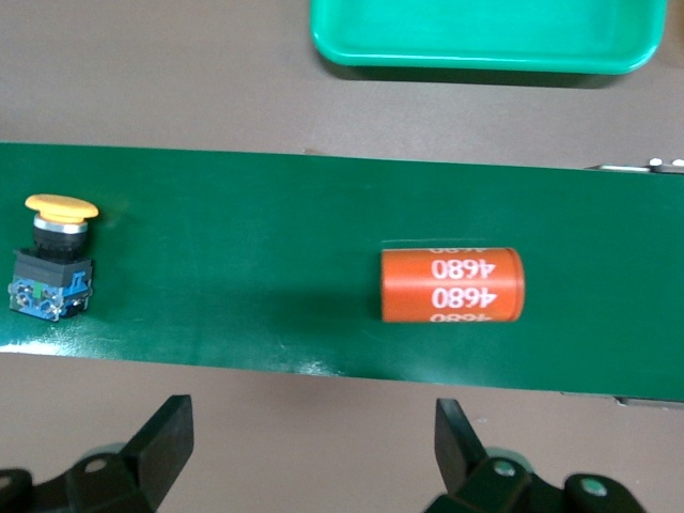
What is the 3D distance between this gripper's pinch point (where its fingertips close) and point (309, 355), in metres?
0.120

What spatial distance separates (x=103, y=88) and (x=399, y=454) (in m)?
0.403

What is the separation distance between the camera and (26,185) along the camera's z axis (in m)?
0.281

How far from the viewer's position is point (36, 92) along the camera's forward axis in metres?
0.345

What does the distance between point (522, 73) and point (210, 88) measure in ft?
0.822

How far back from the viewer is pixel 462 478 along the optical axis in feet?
0.377

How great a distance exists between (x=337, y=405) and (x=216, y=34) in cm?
32.6

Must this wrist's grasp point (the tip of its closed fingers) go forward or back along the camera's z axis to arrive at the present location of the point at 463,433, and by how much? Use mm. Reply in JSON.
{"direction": "back", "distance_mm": 42}

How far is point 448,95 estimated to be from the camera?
32.8cm

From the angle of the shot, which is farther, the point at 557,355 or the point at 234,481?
the point at 234,481

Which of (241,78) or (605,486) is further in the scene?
(241,78)

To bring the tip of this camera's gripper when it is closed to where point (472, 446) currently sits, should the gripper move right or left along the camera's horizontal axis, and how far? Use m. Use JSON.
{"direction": "right", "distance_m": 0.047}

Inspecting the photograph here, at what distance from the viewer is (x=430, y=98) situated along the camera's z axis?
32.9cm

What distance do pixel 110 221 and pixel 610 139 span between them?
14.98 inches

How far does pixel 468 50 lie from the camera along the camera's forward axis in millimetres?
318

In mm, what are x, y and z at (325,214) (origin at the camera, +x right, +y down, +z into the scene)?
(-13, -29, 273)

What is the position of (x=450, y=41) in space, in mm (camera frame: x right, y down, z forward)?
(83, -170, 322)

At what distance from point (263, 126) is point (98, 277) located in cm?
16.8

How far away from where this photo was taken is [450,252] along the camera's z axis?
0.249 m

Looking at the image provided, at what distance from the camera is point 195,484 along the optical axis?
14.86 inches

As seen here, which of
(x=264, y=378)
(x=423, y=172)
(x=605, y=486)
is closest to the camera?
(x=605, y=486)

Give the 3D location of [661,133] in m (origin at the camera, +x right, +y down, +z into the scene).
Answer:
(0.249, -0.099, 0.323)

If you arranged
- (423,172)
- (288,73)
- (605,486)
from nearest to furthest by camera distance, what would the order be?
1. (605,486)
2. (423,172)
3. (288,73)

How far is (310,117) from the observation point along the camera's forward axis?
33.5 cm

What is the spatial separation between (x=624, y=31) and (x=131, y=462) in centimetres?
40.4

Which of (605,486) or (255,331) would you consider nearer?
(605,486)

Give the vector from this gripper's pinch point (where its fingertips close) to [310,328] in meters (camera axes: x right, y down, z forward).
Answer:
(-0.012, -0.012, 0.117)
